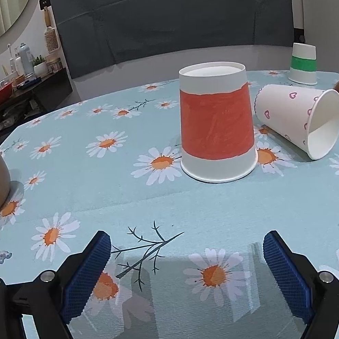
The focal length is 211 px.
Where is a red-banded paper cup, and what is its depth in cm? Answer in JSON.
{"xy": [217, 126], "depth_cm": 15.4}
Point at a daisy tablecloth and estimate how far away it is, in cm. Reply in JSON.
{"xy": [125, 206], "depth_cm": 17.5}
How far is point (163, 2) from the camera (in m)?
0.684
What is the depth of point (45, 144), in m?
0.304
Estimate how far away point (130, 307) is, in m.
0.109
